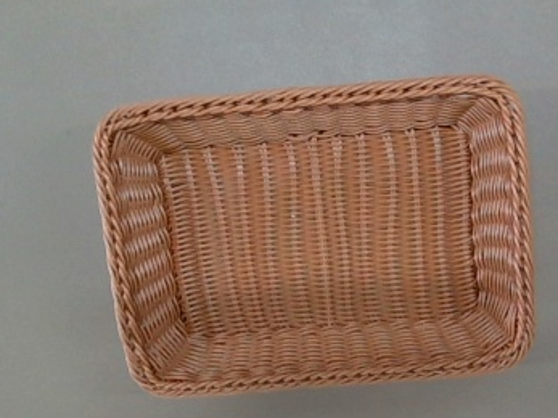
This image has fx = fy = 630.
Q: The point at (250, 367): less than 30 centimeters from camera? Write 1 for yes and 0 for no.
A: 0
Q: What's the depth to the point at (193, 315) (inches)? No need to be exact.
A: Maybe 23 inches.
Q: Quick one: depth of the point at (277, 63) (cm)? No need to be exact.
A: I'd say 55 centimeters.
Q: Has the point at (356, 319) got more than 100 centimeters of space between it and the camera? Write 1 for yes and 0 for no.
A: 0
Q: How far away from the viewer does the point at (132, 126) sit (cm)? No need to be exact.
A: I'd say 51 centimeters.
